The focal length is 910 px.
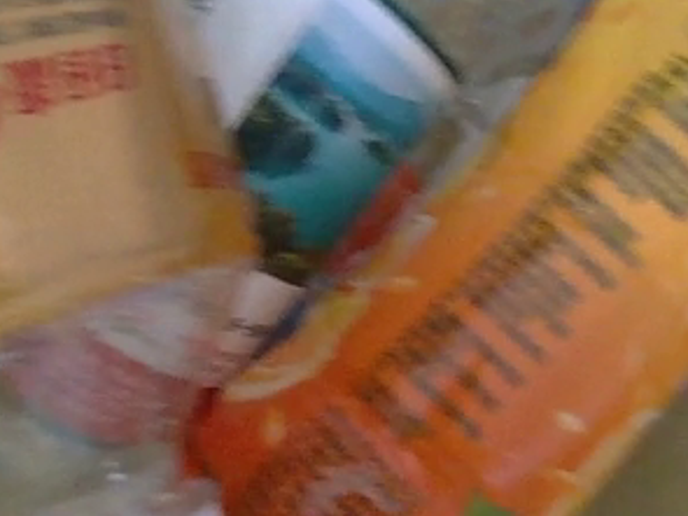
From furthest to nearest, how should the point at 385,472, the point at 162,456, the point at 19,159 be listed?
1. the point at 385,472
2. the point at 162,456
3. the point at 19,159

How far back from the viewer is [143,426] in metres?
0.115

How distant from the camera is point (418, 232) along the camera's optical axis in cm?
15.2

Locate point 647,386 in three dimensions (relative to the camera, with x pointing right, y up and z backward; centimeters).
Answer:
(4.6, -2.0, -13.7)

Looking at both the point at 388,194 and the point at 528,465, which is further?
the point at 388,194

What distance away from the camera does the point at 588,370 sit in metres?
0.136

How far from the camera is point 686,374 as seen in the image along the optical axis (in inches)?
5.53

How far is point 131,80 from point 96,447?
45 millimetres

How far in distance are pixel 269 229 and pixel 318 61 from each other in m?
0.027

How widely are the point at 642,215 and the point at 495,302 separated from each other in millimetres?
25

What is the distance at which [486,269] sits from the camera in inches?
5.60

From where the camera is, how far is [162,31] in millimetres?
106

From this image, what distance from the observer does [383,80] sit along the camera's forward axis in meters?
0.148

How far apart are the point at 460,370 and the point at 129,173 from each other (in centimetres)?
6.5

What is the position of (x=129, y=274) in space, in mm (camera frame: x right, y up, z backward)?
(-22, -2, -95)

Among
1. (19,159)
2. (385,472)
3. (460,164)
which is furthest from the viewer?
(460,164)

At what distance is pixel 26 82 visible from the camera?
9.2 cm

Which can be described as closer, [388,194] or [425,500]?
[425,500]

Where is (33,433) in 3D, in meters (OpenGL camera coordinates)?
(-0.038, -0.021, -0.109)

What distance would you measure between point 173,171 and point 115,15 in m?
0.017

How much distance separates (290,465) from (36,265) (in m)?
0.064

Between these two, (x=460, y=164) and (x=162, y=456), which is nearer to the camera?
(x=162, y=456)

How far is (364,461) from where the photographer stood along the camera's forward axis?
13.9 cm
